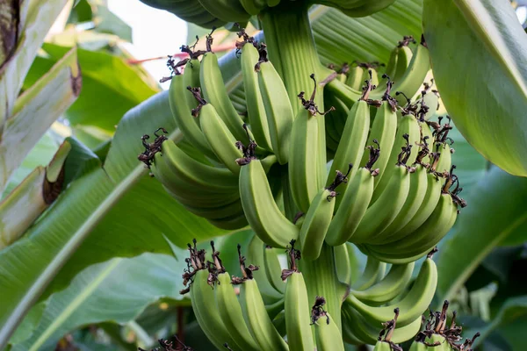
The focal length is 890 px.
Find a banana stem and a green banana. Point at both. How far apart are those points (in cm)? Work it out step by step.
Banana stem: pixel (292, 47), depth ≈ 107.6 cm
Green banana: pixel (306, 154), depth ≈ 99.1 cm
Offset across the image ≈ 13.1 cm
Depth offset = 107.6 − 99.1 = 8.5 cm
Straight-line distance = √(offset across the image² + depth offset²) = √(13.1² + 8.5²) = 15.6 cm
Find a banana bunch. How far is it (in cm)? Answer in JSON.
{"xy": [290, 164], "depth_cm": 100.5}
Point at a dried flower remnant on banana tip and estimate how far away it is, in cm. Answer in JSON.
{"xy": [152, 146], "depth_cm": 106.4}
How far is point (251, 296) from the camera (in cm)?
96.5
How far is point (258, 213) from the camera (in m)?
0.973
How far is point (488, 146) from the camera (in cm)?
104.7
